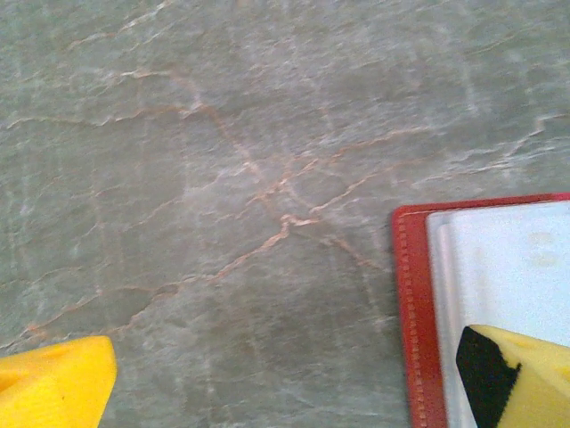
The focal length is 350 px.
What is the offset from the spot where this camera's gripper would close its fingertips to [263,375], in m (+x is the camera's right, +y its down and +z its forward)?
(-0.008, 0.030, 0.047)

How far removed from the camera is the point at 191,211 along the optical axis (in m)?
0.151

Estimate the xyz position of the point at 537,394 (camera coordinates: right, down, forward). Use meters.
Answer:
(0.048, 0.034, 0.065)

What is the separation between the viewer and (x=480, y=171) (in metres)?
0.136

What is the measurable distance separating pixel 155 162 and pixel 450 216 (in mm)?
125

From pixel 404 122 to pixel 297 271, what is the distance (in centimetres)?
7.5

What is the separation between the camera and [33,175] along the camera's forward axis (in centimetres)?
16.4

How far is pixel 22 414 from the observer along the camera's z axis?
0.209 feet

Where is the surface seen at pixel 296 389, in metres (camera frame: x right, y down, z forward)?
(0.006, 0.069, 0.138)

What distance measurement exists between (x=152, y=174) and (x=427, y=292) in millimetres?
124

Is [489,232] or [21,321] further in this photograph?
[21,321]

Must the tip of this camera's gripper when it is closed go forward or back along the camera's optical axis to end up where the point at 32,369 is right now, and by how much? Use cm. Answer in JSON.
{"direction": "back", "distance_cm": 2.2}

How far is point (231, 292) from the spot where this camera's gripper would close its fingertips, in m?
0.056

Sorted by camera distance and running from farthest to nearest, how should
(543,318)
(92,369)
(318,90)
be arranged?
(318,90)
(543,318)
(92,369)

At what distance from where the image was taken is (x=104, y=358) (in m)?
0.090

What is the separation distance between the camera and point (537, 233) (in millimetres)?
125

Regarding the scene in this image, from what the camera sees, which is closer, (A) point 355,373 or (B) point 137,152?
(A) point 355,373

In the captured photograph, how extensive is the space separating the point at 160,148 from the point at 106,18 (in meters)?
0.072

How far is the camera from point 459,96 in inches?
5.51

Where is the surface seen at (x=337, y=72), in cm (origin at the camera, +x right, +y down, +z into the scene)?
(2.4, -6.0, 14.8)

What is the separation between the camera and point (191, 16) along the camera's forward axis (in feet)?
0.526

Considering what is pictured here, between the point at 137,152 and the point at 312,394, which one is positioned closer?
the point at 312,394

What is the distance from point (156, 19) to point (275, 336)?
15.3cm

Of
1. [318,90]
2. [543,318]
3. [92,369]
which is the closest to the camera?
[92,369]

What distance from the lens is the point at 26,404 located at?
6.5cm

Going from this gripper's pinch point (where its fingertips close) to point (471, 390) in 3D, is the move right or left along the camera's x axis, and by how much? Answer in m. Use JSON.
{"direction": "right", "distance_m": 0.047}

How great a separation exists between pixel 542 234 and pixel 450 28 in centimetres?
8.9
